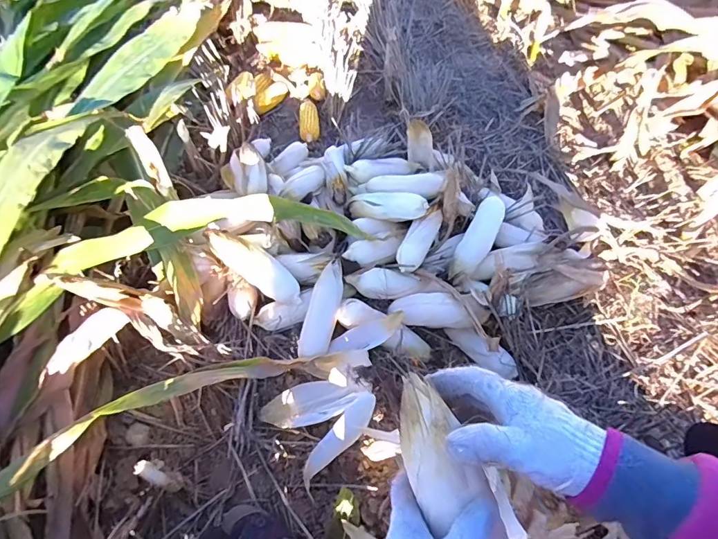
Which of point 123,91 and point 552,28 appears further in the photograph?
point 552,28

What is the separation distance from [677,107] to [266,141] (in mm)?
1042

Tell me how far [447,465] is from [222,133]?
36.07 inches

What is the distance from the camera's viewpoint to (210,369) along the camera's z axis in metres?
0.786

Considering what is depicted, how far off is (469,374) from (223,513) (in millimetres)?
576

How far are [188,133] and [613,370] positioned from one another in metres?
1.079

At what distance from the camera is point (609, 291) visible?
93.2 centimetres

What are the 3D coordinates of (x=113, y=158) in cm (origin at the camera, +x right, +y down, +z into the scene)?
(-55.3, -25.1, 98.0)

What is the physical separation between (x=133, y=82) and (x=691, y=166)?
138.1 centimetres

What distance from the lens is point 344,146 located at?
112.5cm

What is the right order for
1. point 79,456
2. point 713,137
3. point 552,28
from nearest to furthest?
point 79,456, point 713,137, point 552,28

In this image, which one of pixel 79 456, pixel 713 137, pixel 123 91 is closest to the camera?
pixel 79 456

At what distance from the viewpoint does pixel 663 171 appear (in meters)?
1.132

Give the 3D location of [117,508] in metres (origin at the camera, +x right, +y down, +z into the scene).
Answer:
(-0.409, 0.405, 0.734)

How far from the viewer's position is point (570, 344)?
0.865 metres

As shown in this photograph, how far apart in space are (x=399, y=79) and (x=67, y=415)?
1.169m

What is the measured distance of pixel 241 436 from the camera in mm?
790

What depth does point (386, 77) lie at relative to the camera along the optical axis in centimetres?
134.6

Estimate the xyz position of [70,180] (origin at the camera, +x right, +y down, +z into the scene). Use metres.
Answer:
(-0.616, -0.190, 0.928)

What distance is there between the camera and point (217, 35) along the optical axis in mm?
1438

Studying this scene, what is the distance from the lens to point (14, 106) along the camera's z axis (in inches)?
34.72

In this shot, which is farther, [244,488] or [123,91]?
[123,91]

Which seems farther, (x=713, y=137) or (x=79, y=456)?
(x=713, y=137)
